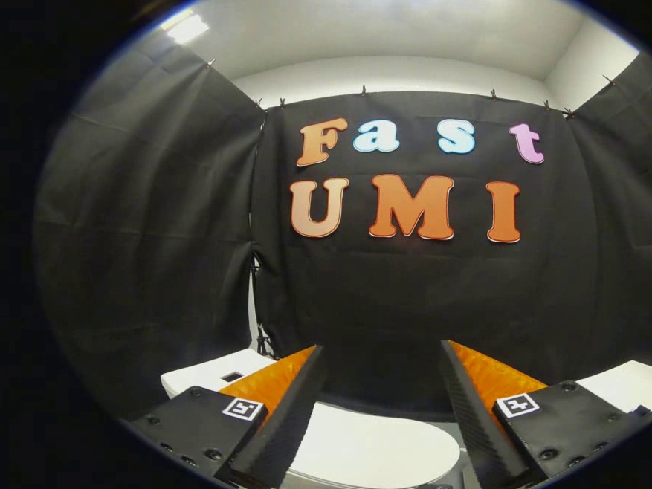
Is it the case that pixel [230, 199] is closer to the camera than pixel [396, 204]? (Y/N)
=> N
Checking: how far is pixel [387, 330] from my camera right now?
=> 105.2 centimetres
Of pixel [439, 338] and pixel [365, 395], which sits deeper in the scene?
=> pixel [365, 395]
